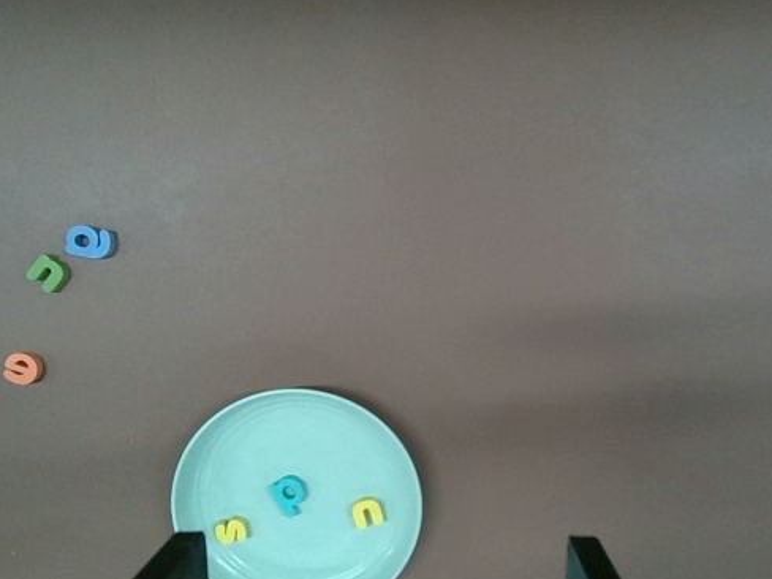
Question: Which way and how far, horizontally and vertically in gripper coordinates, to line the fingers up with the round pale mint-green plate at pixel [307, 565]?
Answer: Left by 92 mm / down by 183 mm.

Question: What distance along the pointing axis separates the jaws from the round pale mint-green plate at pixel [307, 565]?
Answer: Approximately 337 mm.

